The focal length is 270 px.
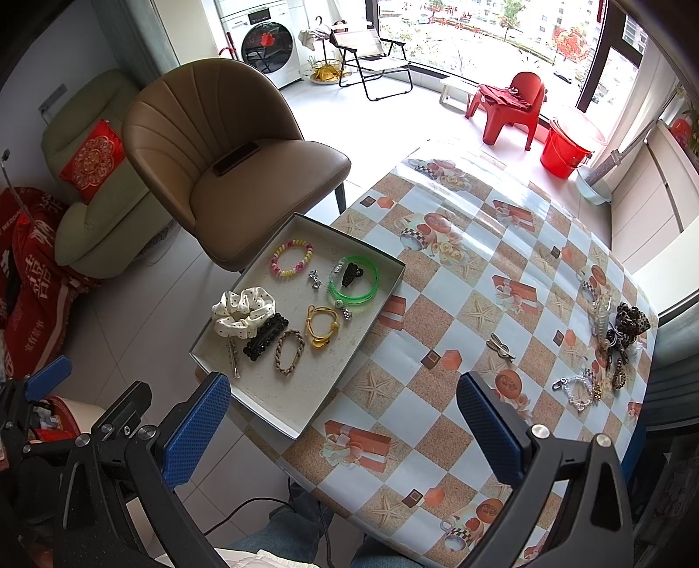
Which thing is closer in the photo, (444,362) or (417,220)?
(444,362)

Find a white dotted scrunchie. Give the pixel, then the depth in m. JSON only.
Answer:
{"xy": [243, 313], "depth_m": 0.382}

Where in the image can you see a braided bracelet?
(289, 352)

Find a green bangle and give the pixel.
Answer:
(354, 282)

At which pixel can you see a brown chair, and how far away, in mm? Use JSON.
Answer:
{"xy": [245, 162], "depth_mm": 736}

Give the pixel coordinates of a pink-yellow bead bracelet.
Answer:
(292, 257)

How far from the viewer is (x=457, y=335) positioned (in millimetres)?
372

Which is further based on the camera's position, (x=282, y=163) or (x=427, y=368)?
(x=282, y=163)

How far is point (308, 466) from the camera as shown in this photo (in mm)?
313

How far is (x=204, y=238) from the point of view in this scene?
0.643m

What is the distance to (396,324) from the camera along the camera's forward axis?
1.268ft

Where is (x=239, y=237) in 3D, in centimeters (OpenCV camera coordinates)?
(-25.4, -14.9, 61.8)

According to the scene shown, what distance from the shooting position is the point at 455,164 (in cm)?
50.0

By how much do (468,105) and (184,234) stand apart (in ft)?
6.664

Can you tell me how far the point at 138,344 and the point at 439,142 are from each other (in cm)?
143.6

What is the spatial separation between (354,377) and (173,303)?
42.46 inches

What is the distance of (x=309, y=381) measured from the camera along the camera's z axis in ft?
1.178

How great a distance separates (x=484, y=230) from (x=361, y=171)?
1.010 metres

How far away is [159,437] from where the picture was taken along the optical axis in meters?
0.066

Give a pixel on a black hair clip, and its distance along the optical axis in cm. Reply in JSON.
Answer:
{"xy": [265, 337], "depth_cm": 38.0}

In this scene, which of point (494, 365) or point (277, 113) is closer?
point (494, 365)

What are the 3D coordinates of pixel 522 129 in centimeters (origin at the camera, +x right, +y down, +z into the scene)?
(136.0, -128.2, 138.6)

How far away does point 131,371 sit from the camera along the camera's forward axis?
3.156ft
